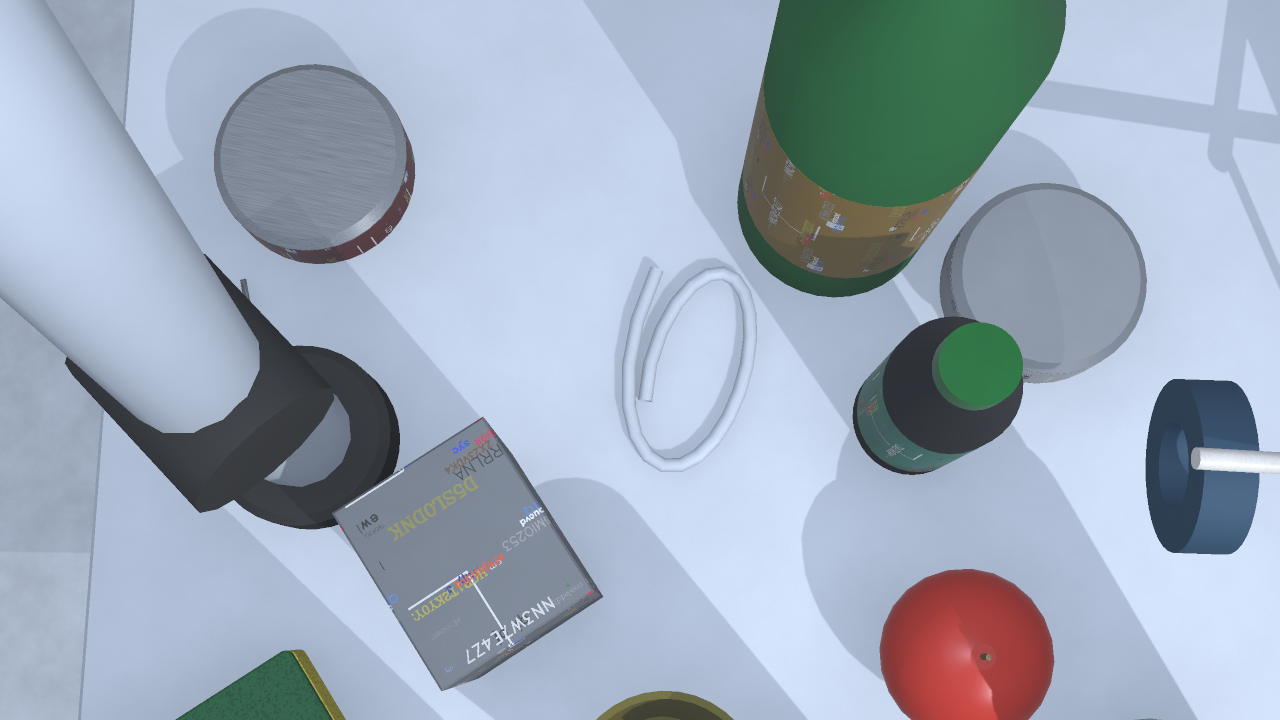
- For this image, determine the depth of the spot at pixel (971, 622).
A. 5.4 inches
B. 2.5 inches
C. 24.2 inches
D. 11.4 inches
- C
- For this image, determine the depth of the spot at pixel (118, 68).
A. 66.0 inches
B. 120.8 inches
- A
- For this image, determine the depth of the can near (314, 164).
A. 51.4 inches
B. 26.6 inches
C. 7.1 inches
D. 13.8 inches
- B
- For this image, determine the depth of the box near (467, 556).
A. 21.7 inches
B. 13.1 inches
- A
